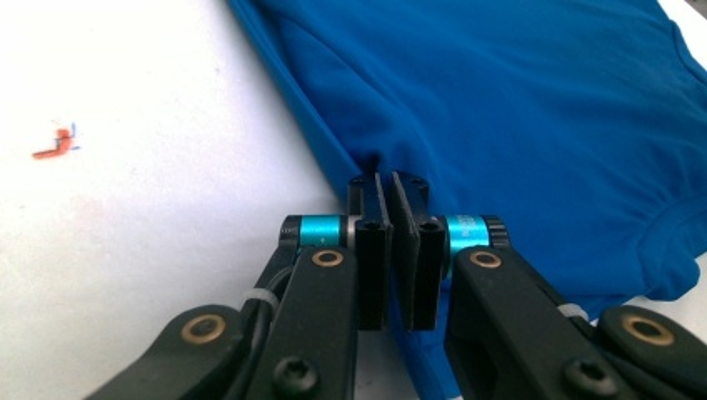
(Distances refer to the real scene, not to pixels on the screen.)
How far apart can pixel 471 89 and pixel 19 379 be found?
0.604ft

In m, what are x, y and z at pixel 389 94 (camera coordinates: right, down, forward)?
(0.014, -0.041, 0.140)

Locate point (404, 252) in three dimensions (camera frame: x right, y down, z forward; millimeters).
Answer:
(12, 13, 87)

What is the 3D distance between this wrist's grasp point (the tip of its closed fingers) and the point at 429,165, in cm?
2.7

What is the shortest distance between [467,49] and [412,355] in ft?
0.517

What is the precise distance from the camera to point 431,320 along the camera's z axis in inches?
3.40

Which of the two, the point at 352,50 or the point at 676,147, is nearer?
the point at 352,50

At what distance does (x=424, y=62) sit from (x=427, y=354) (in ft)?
0.428

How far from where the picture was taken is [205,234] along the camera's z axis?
10.1 centimetres

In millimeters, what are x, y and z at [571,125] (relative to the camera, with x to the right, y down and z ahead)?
(120, -41, 198)

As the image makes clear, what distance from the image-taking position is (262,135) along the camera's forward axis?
0.124 metres

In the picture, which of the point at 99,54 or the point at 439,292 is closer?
the point at 439,292

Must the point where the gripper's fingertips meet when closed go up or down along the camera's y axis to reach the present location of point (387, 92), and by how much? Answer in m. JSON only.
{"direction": "up", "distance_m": 0.044}

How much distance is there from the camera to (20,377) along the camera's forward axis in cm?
7.4

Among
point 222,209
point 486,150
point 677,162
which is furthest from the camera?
point 677,162

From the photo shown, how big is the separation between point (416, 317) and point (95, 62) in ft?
0.421

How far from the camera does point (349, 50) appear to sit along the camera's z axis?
0.142m

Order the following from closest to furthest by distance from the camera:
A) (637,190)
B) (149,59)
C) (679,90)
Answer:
(149,59), (637,190), (679,90)

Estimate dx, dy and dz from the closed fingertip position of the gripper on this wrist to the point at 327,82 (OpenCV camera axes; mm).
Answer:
(-19, -43, 15)

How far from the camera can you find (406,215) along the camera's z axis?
0.087 metres

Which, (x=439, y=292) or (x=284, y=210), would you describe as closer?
(x=439, y=292)

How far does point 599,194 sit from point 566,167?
0.87 inches

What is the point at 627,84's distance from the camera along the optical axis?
23.9 centimetres

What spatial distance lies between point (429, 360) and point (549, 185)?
11.9cm

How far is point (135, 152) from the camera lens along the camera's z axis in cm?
10.7

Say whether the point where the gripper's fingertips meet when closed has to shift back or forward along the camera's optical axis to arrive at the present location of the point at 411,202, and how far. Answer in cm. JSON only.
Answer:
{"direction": "back", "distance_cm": 2.1}

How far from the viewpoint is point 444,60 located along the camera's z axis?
175 millimetres
